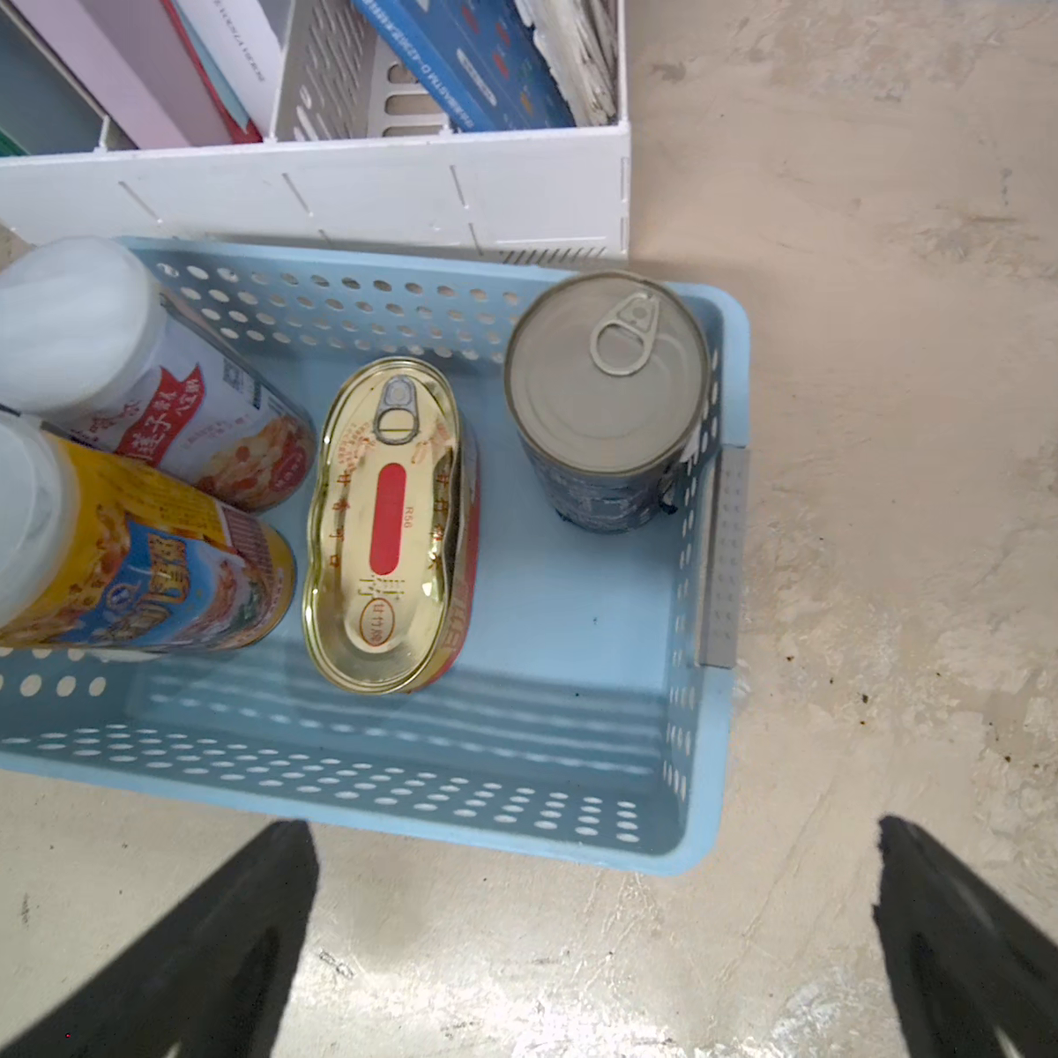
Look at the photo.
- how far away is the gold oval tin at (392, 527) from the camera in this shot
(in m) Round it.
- The gold oval tin at (392, 527) sits about 0.28 m away.
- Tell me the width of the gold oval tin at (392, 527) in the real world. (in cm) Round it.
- 8 cm wide.
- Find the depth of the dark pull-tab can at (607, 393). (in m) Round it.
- Close to 0.22 m.
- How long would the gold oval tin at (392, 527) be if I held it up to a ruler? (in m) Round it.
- Probably 0.15 m.
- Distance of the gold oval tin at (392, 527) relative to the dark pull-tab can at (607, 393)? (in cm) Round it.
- I'd say 12 cm.
